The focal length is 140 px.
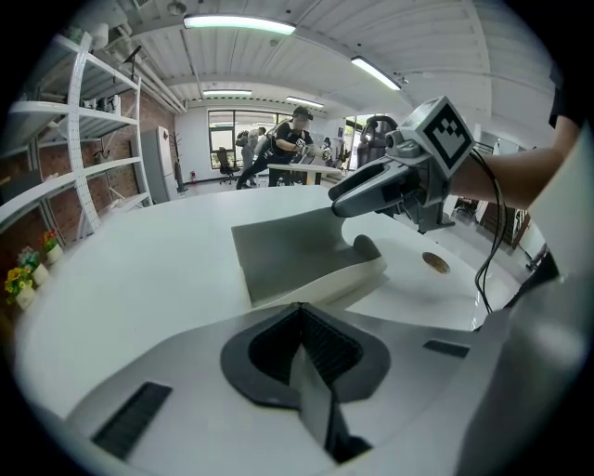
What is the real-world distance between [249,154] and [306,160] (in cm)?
138.4

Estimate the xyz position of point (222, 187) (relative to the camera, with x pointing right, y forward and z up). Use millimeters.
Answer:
(-2220, 3674, 1438)

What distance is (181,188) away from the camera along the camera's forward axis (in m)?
3.317

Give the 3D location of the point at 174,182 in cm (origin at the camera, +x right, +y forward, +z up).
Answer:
(-241.1, 208.9, 104.6)

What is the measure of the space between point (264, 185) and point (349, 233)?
415.2 cm

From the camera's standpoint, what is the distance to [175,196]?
2.158m

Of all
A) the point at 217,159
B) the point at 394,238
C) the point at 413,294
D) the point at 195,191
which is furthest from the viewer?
the point at 217,159

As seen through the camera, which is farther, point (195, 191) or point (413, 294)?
point (195, 191)

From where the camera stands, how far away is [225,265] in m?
0.174

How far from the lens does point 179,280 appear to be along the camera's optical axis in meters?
0.142

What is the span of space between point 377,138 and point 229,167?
4.418 metres

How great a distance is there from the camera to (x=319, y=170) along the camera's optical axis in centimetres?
157.7

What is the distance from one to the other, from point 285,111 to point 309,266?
6.178 m

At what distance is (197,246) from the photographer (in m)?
0.200

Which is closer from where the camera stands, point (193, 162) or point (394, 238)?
point (394, 238)

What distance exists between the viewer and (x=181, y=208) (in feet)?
1.053

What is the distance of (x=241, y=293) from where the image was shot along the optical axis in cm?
14.1
